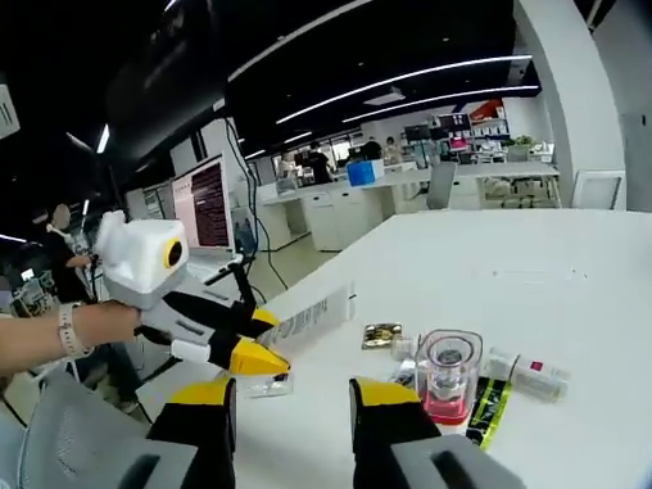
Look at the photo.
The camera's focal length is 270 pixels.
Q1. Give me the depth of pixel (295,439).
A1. Approx. 25.0 cm.

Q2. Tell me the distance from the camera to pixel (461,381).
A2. Approx. 12.7 cm.

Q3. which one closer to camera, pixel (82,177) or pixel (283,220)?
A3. Pixel (82,177).

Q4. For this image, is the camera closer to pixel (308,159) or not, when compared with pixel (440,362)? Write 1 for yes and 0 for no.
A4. 0

